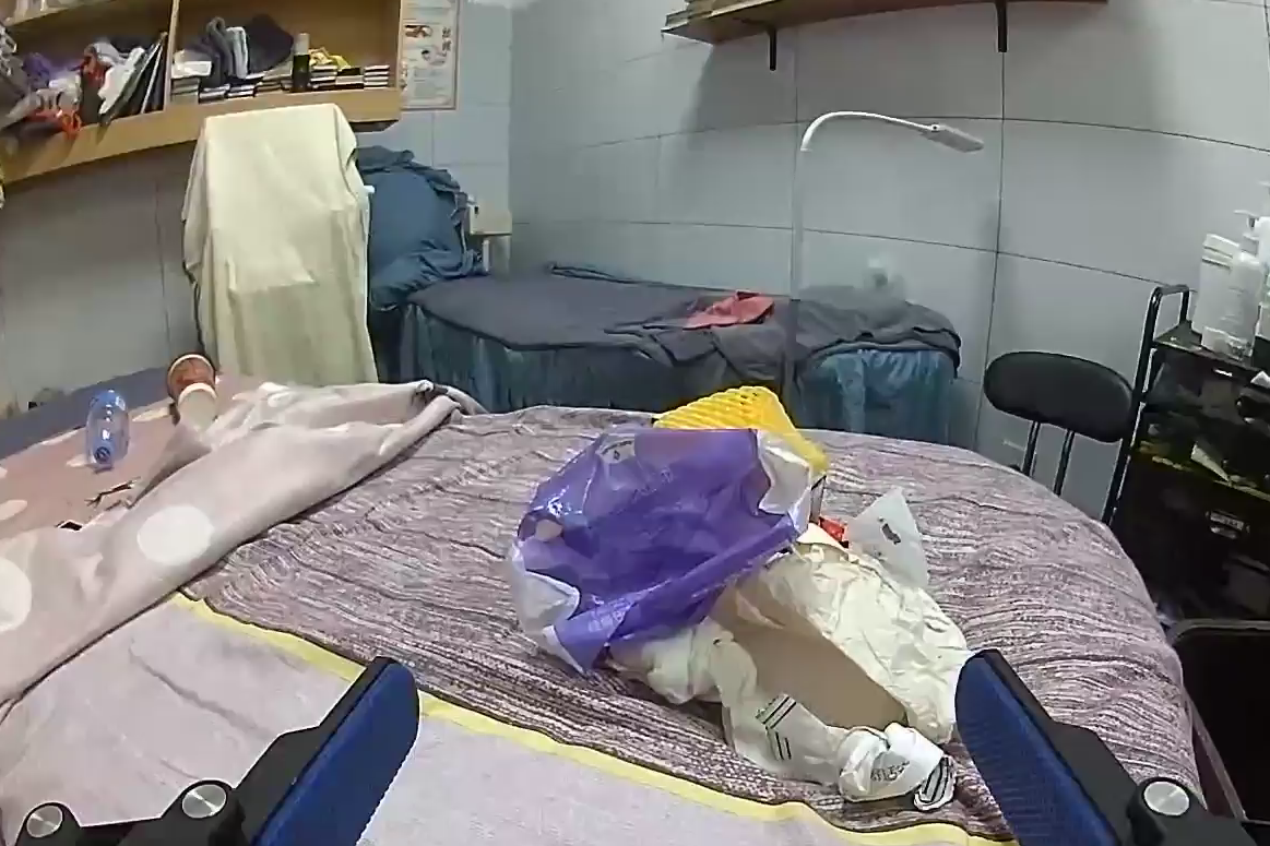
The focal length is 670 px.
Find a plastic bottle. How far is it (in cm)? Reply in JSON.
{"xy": [114, 430], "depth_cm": 64.1}
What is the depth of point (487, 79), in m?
2.60
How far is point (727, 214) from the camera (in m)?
1.85
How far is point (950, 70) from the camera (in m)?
1.21
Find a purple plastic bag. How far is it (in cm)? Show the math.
Position in the image: (629, 544)
Edge pixels: (526, 633), (760, 433)
Apparent size = √((760 − 526)² + (633 − 433)²) = 308 px
Real size ≈ 14.6 cm
Distance from the camera = focal length × real size / apparent size = 670 × 14.6 / 308 = 31.8 cm
